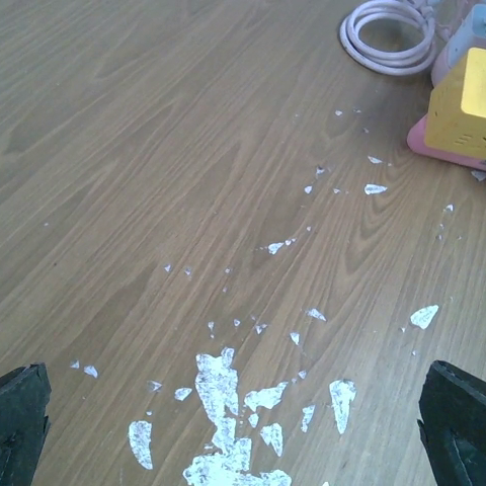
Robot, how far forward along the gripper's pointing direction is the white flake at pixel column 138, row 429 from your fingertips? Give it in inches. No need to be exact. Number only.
4
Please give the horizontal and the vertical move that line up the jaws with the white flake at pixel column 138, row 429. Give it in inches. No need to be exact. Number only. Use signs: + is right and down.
[-2, 5]
